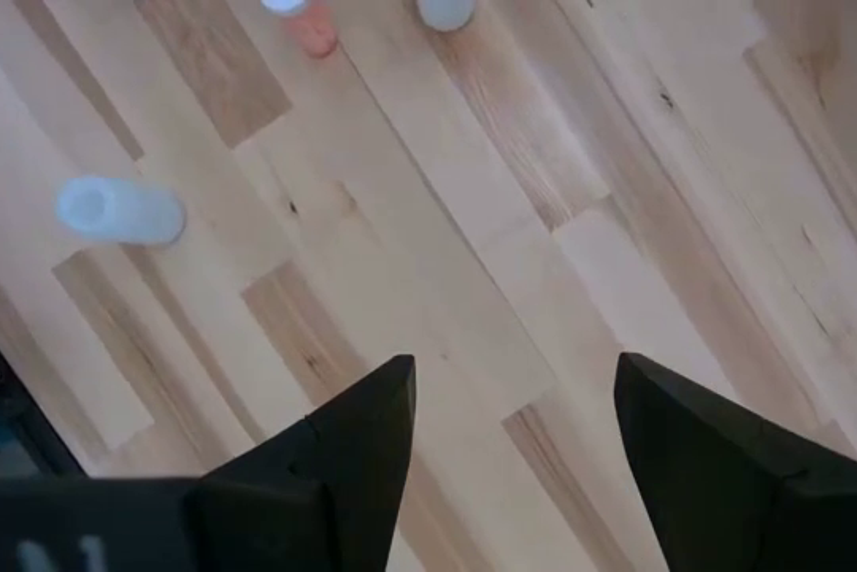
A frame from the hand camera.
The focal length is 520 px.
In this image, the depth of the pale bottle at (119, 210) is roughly 10 in.
